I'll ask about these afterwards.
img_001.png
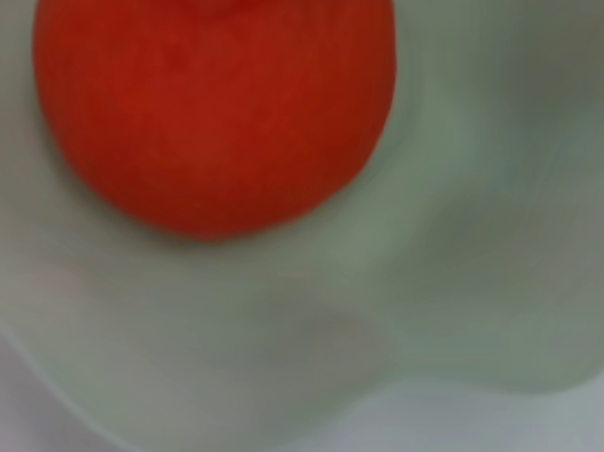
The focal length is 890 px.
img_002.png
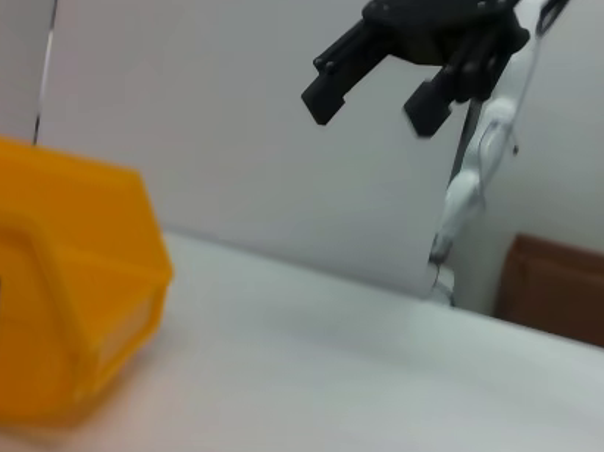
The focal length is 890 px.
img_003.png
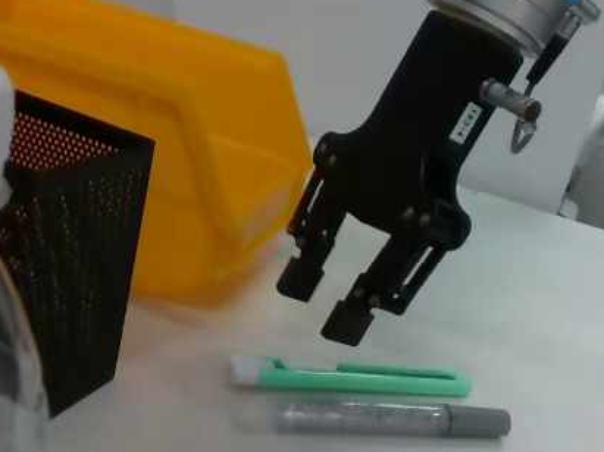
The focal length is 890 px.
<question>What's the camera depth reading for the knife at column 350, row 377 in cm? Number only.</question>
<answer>41.6</answer>
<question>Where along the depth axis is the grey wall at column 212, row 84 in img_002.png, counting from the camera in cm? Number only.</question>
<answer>85.4</answer>
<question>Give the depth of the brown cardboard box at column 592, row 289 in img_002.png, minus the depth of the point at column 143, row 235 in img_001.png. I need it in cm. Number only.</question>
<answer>238.6</answer>
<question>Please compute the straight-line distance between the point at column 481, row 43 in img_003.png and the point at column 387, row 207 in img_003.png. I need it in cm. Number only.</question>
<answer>7.7</answer>
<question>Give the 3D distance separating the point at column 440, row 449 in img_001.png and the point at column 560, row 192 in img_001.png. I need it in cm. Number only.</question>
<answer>6.5</answer>
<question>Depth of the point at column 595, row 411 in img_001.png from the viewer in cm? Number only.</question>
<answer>21.8</answer>
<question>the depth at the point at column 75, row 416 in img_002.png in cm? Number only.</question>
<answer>49.0</answer>
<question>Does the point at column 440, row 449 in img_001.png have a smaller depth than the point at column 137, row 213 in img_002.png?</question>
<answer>yes</answer>
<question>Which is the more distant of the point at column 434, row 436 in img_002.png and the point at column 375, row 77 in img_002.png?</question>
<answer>point at column 375, row 77 in img_002.png</answer>
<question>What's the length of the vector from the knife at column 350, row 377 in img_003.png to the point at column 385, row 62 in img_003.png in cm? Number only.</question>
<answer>47.7</answer>
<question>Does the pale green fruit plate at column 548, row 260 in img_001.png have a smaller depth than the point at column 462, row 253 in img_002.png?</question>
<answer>yes</answer>
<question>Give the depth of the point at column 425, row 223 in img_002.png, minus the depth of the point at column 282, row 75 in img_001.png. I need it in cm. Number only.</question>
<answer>68.3</answer>
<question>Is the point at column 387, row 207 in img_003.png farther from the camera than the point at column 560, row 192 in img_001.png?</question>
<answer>yes</answer>
